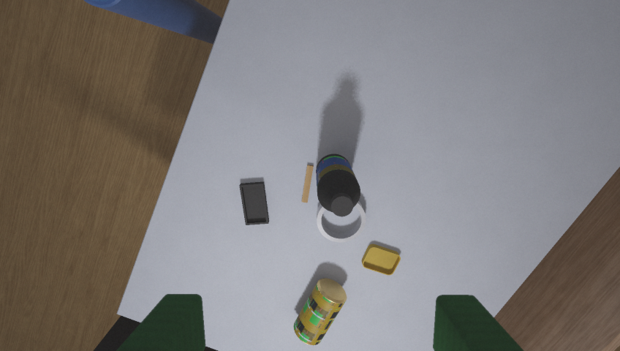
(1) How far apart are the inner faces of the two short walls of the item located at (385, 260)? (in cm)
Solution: About 6.5 cm.
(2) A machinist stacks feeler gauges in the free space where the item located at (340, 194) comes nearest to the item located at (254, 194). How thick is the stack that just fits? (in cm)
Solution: About 9.9 cm.
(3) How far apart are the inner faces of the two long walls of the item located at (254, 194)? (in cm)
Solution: About 3.7 cm.
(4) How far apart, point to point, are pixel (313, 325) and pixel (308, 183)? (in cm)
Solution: About 28.0 cm.
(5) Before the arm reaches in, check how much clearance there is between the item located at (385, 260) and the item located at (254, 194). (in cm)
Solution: About 20.5 cm.
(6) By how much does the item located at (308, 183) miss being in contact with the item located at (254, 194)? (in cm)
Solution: About 6.7 cm.
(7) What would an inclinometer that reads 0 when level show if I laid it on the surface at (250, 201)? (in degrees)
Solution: About 0 degrees.
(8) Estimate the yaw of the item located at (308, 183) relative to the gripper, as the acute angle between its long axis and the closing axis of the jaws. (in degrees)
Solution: About 81 degrees.
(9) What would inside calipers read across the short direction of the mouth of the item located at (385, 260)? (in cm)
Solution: About 4.7 cm.
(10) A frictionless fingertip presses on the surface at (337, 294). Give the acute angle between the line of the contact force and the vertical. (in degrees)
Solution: About 90 degrees.
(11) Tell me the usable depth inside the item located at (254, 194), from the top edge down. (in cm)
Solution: About 0.8 cm.
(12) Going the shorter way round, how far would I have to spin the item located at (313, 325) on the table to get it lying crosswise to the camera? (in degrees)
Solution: About 65 degrees.
